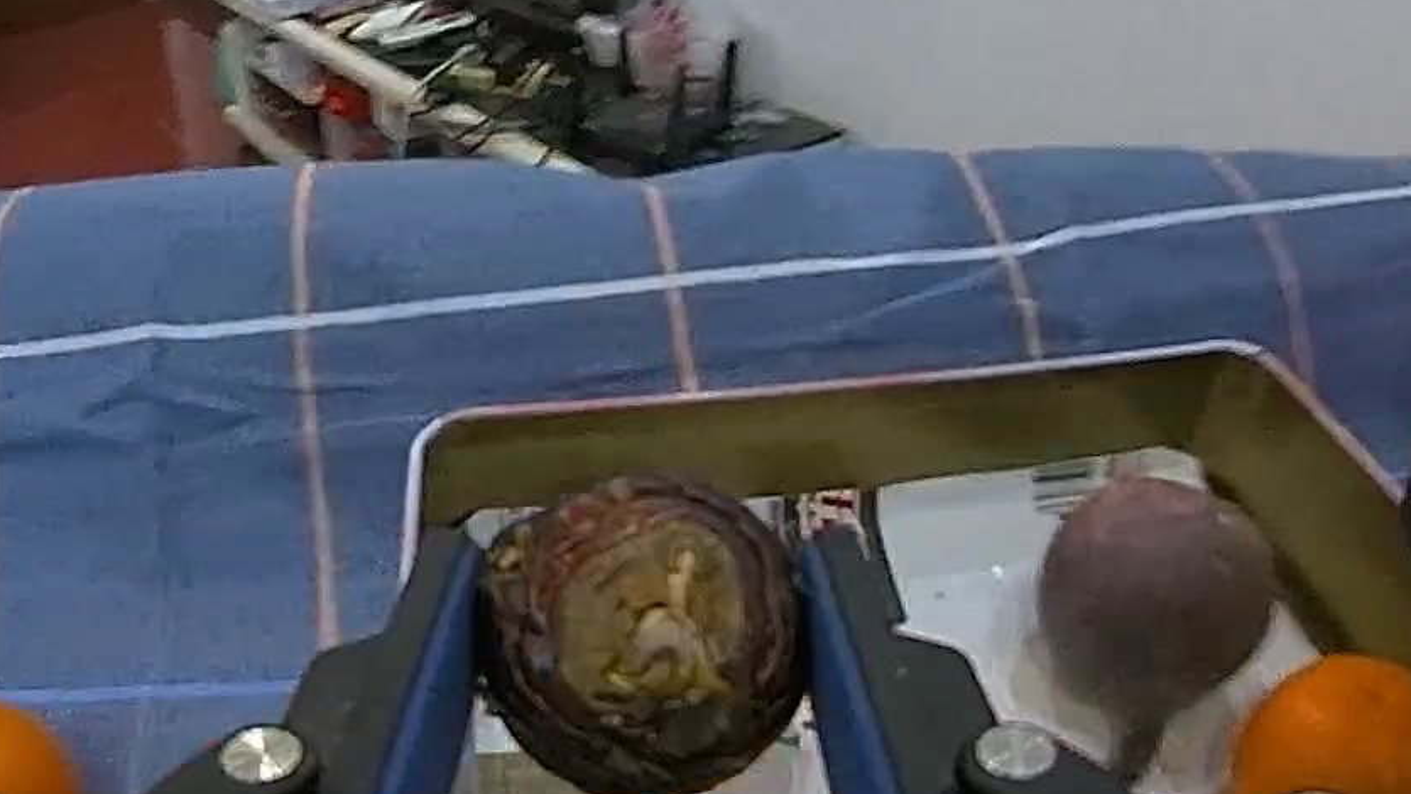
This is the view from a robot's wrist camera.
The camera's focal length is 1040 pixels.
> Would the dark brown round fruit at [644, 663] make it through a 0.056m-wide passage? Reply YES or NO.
YES.
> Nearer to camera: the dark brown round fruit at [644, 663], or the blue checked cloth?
That would be the dark brown round fruit.
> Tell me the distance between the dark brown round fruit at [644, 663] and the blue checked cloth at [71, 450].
0.184m or so.
